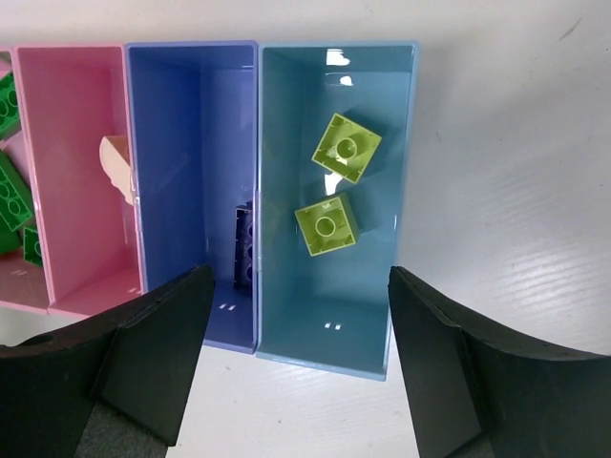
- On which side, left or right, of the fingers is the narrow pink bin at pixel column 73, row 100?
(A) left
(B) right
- A
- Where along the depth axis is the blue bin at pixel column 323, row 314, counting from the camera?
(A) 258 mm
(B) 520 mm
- A
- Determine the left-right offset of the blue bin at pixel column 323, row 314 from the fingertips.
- 12 mm right
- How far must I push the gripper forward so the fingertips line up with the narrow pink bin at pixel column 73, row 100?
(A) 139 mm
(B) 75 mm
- A
